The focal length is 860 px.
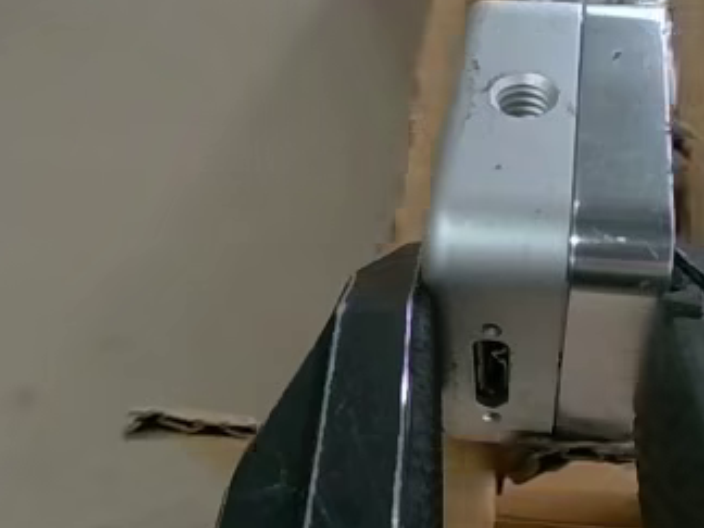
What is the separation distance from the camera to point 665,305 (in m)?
0.076

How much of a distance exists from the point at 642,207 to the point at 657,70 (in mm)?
22

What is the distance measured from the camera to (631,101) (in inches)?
3.48

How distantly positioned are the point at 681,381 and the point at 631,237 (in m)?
0.014

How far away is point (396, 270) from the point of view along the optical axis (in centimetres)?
8.8

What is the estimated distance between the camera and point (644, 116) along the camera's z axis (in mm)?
87

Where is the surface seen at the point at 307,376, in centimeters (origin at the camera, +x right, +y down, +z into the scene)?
(-0.3, 0.9, 7.3)

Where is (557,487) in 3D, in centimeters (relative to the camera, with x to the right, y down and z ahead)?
(2.4, 2.6, 9.9)

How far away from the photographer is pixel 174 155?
183mm

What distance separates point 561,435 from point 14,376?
0.337 ft

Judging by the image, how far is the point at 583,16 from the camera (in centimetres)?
9.8

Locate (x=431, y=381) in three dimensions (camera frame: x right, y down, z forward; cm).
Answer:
(0.7, 1.0, 7.4)

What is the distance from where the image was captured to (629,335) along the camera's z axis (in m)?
0.081

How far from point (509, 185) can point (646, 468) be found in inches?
1.20

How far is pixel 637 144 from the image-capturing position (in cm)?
8.4

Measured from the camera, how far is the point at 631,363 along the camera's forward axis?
0.275 feet
